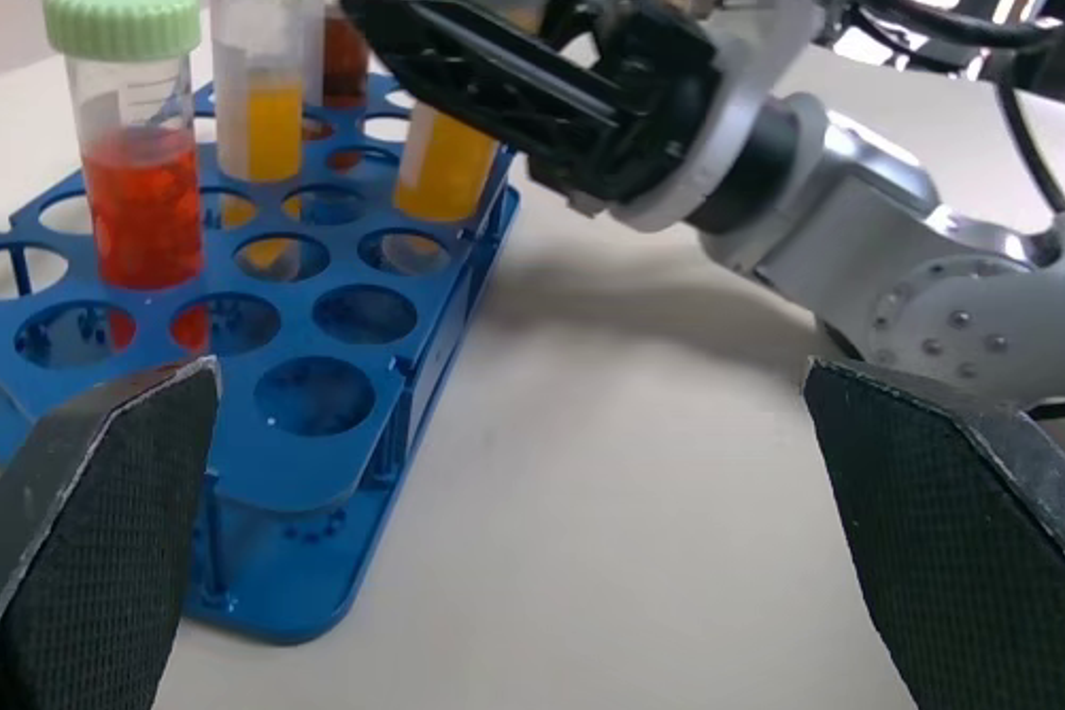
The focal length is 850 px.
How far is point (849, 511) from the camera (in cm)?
9.2
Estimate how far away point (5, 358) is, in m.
0.200
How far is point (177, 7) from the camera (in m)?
0.190
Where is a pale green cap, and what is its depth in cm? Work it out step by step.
Location: (105, 13)
Endpoints: (45, 15), (198, 15)
Apparent size = 198 − 45 = 153 px
Physical size ≈ 3.3 cm
Distance = focal length × physical size ÷ apparent size = 850 × 3.3 ÷ 153 = 18.3 cm
